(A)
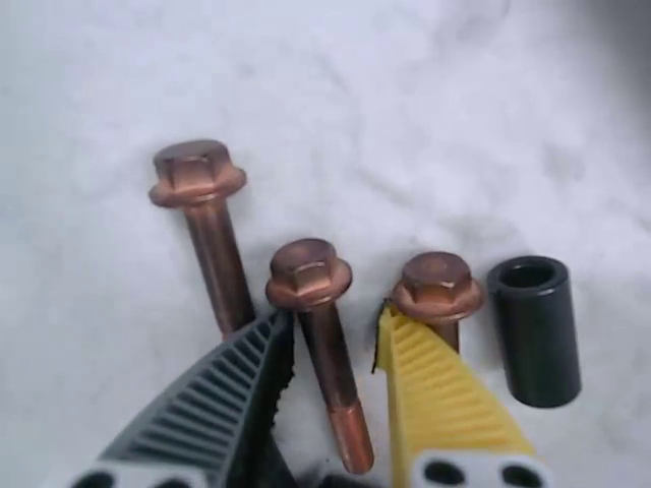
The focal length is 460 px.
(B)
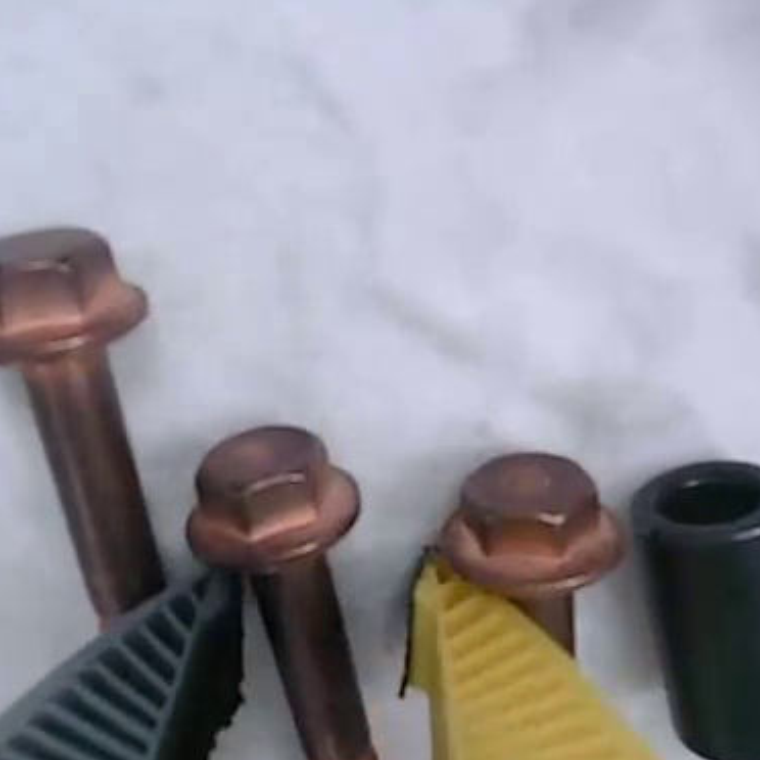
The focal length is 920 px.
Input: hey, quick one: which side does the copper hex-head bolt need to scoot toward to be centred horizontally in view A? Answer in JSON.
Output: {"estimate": "left"}
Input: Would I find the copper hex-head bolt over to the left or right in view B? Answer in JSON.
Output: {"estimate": "right"}
